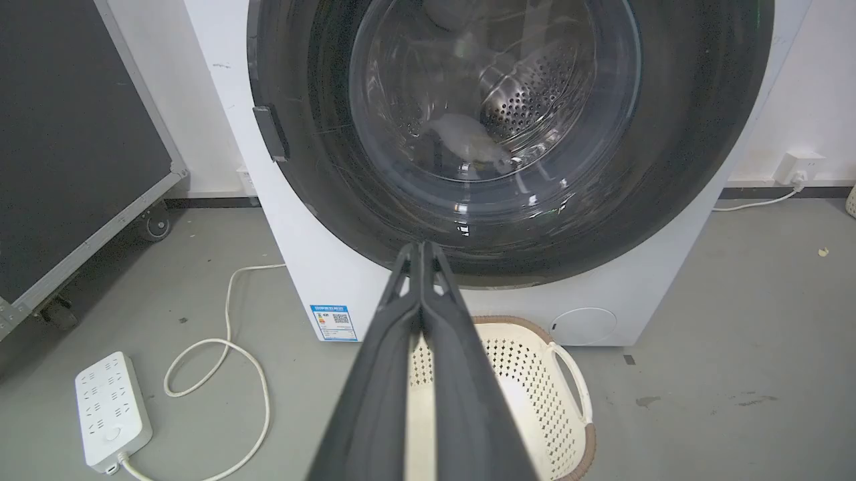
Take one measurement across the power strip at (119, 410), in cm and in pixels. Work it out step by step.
True size ≈ 11.7 cm
Edge pixels: (79, 423), (144, 403)
Size in pixels = √((144 − 79)² + (423 − 403)²) = 68 px
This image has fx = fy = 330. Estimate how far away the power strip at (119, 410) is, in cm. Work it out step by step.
Depth = focal length × true size / size in pixels = 330 × 11.7 / 68 = 56.8 cm
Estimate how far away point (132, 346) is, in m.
0.714
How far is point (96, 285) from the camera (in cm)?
88.9
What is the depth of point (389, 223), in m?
0.420
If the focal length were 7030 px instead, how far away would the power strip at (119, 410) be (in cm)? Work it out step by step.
Depth = focal length × true size / size in pixels = 7030 × 11.7 / 68 = 1209.6 cm
